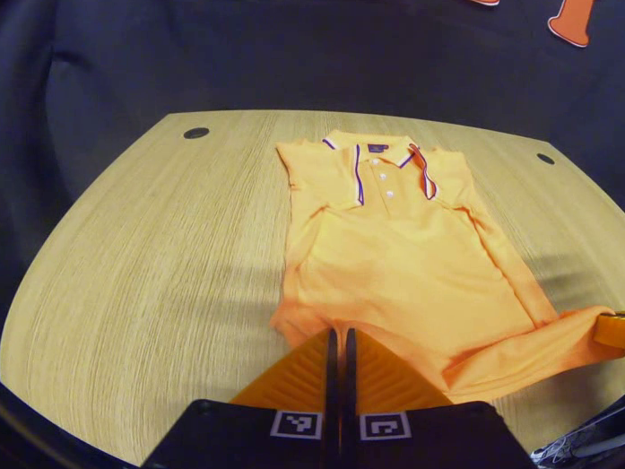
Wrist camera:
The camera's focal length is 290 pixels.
What distance separates the light wooden table @ [152, 263] from the camera?
0.295 m
Let me know how far beyond the spot at pixel [415, 273] the spot at pixel [250, 179] sits along the viewing direction.
0.123 m
Find the distance between the orange polo shirt @ [394, 263] and the camera.
0.303 m
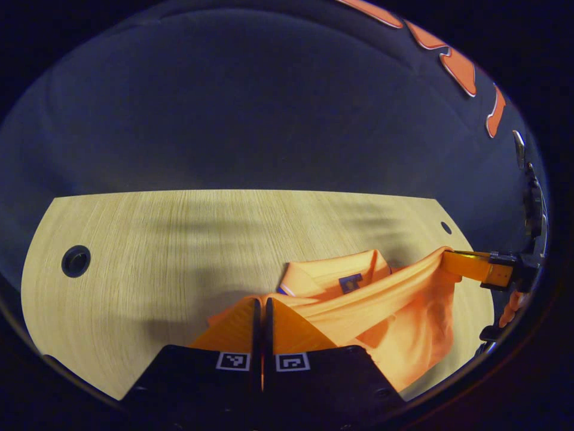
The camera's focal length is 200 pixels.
What distance separates the spot at pixel [208, 146] from the camera?
0.210 m
Let me know how far beyond the spot at pixel [186, 301] the spot at pixel [423, 223] sits along the viewing direction.
0.251 m
Find the distance between the orange polo shirt @ [388, 311] and the camera.
0.197 m
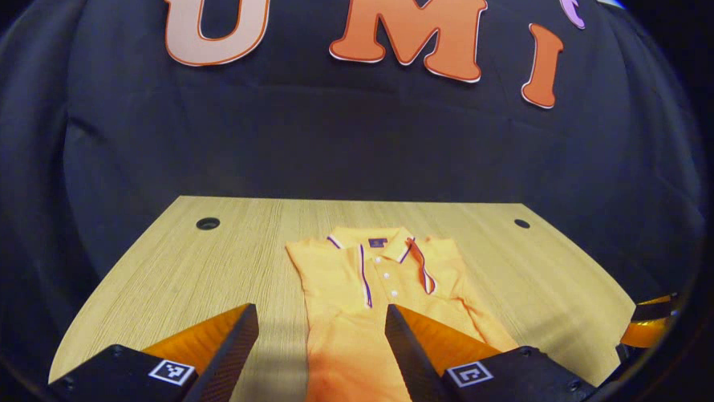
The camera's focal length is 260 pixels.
What distance separates the collar @ [375, 240] from the camera?
0.499 m
Find the distance between the spot at pixel [477, 220] and the camera.
0.649 m
